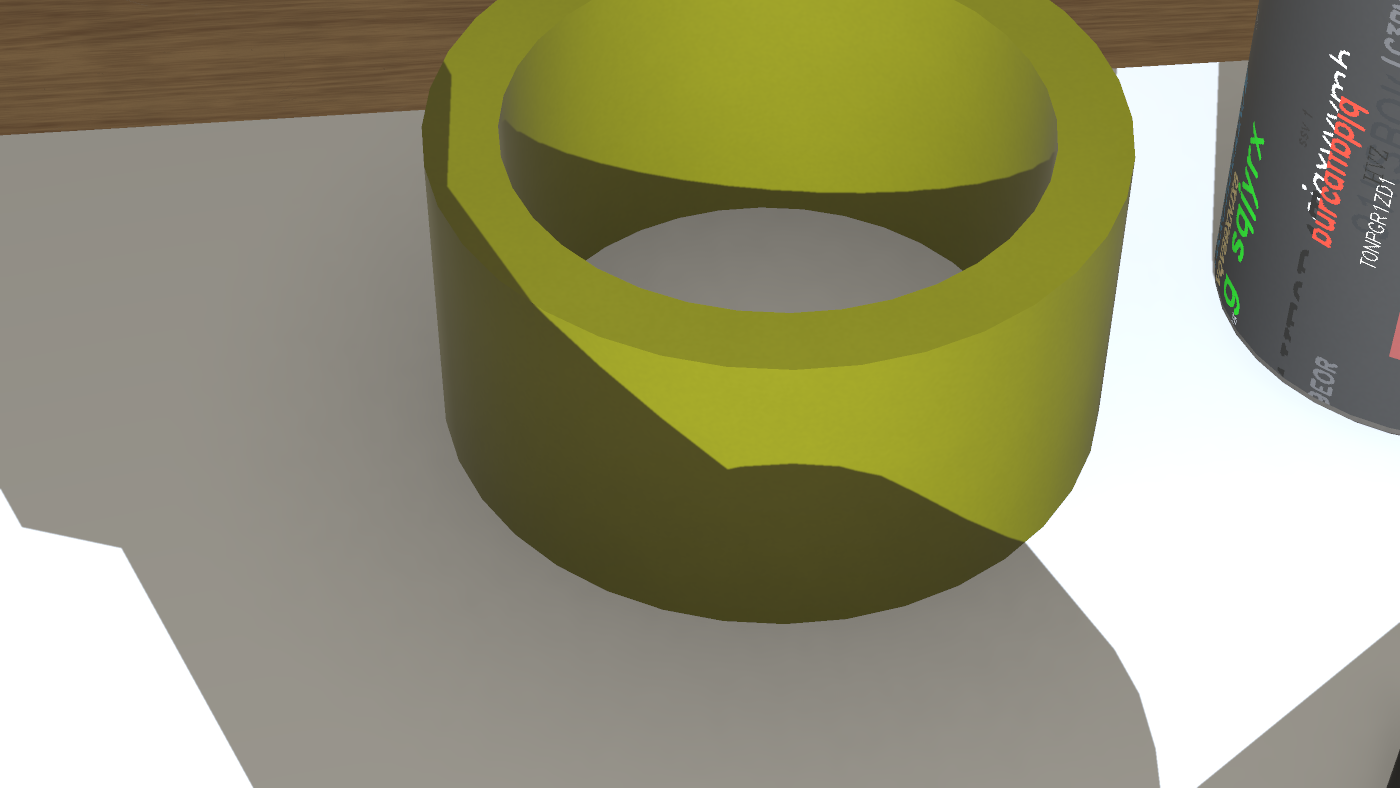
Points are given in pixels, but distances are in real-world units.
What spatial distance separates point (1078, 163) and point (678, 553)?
0.075 metres

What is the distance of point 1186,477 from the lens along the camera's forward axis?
402mm

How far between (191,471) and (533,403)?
61 mm

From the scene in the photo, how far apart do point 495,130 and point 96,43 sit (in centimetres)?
122.8

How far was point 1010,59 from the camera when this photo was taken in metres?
0.398

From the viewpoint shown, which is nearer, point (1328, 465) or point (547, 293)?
point (547, 293)

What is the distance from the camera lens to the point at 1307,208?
389mm

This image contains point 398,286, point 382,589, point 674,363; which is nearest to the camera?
point 674,363

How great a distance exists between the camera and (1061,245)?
36.5 centimetres

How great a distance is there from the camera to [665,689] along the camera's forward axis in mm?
374

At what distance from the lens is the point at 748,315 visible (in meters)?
0.355

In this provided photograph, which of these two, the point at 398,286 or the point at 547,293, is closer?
the point at 547,293

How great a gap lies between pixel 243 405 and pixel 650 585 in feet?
0.235

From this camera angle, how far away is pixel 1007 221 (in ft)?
1.362

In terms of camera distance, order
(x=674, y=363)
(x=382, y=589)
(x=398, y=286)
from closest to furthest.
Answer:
(x=674, y=363), (x=382, y=589), (x=398, y=286)

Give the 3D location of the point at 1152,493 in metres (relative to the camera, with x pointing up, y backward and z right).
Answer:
(-0.014, -0.400, 0.064)

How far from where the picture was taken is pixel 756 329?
0.353m

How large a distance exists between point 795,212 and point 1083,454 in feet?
0.226

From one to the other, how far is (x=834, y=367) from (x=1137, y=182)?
0.117 m

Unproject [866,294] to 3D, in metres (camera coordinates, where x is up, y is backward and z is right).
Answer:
(0.015, -0.429, 0.025)

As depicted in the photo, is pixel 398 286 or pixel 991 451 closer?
pixel 991 451

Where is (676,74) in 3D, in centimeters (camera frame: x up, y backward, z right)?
(4.8, -42.1, -0.4)

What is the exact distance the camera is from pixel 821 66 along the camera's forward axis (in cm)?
42.3
